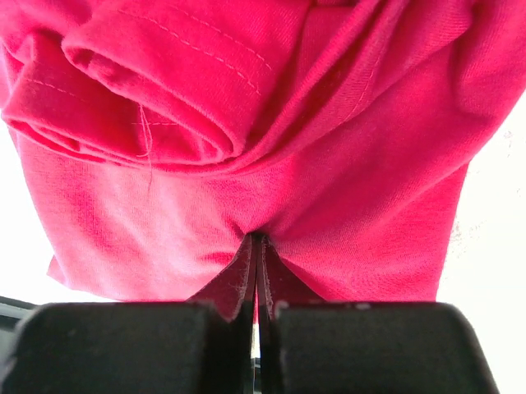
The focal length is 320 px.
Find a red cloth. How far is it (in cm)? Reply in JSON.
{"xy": [177, 145], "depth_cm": 11.8}
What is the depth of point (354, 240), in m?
0.128
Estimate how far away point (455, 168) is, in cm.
11.2
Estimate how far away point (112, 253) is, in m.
0.163
